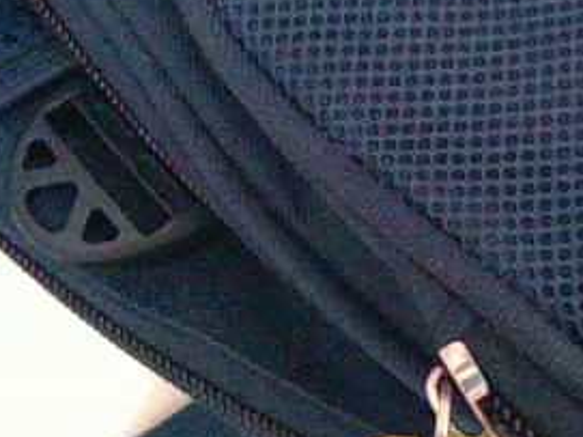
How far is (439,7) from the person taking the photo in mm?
107

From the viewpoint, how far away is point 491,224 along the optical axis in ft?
0.345

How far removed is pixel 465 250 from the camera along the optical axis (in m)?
0.103

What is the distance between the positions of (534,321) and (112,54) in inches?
2.78

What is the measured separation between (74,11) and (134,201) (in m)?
0.029

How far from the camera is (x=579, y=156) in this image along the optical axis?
10.5cm

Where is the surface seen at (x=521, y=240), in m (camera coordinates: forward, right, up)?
(0.105, 0.029, -0.003)

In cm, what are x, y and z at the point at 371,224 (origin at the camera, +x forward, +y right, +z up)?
(10.5, 1.0, -0.1)

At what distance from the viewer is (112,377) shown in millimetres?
199

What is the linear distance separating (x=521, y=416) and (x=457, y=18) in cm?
5.1

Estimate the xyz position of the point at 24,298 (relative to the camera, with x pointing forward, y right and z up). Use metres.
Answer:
(0.200, -0.059, -0.017)

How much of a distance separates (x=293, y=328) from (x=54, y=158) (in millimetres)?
45

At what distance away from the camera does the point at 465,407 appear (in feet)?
0.347

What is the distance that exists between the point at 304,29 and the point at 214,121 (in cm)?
2.0

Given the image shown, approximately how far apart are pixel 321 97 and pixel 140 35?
0.104 feet

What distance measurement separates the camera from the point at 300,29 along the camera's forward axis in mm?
108

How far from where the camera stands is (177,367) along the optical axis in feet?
0.431

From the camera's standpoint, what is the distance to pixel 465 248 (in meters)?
0.104
